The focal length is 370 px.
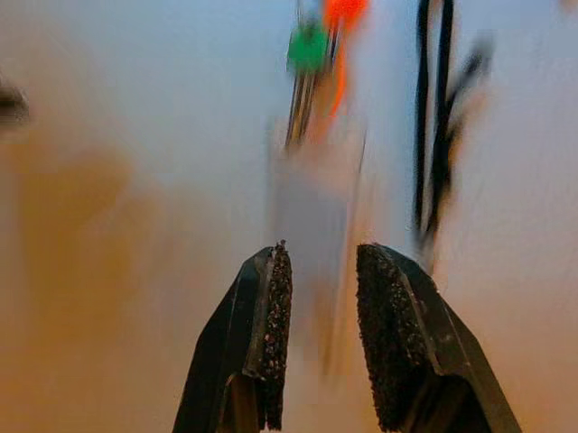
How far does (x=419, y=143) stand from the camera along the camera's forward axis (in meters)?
0.163

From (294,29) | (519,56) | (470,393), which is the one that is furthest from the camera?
(294,29)

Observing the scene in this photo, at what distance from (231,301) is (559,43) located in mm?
153

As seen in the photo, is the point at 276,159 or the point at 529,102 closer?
the point at 529,102

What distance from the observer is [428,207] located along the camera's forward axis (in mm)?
167

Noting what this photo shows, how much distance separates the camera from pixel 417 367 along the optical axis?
0.225 feet

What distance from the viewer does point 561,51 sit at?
139 millimetres

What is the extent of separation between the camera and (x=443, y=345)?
2.76 inches

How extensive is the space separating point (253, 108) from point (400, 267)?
0.432 ft

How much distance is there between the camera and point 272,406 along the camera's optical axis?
71mm

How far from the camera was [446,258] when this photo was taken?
0.169m

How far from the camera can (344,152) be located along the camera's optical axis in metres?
0.176

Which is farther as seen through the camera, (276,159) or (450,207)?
(276,159)

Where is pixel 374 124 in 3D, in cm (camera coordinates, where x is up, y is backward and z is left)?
(4.1, -16.8, -3.9)

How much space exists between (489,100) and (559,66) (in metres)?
0.025

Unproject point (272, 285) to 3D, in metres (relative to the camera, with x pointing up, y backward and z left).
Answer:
(-0.017, -0.085, 0.004)

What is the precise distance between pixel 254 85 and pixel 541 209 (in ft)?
0.469

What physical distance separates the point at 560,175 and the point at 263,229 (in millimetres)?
138

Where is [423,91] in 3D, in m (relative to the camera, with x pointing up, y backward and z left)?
(0.052, -0.158, -0.058)

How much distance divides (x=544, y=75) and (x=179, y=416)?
167mm

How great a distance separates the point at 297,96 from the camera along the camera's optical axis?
0.584 feet

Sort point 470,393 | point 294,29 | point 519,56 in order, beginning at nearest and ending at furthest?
point 470,393 < point 519,56 < point 294,29

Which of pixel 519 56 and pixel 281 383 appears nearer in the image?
pixel 281 383
